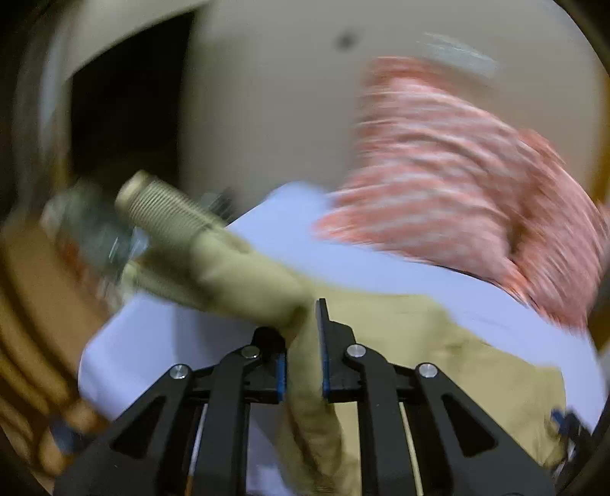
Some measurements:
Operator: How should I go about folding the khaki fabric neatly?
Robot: Lay it flat, smooth out the wrinkles, then bring its edges together.
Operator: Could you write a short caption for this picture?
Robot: A black two-fingered gripper lifts part of a khaki cloth from a pale surface.
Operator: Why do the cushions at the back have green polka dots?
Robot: They don't; they're patterned in coral-pink and white.
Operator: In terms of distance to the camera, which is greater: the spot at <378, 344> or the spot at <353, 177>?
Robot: The spot at <353, 177>.
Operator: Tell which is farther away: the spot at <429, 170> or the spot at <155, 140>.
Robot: The spot at <155, 140>.
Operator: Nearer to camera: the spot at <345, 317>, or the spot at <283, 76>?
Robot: The spot at <345, 317>.
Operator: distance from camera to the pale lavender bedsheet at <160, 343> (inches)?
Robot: 7.0 inches.
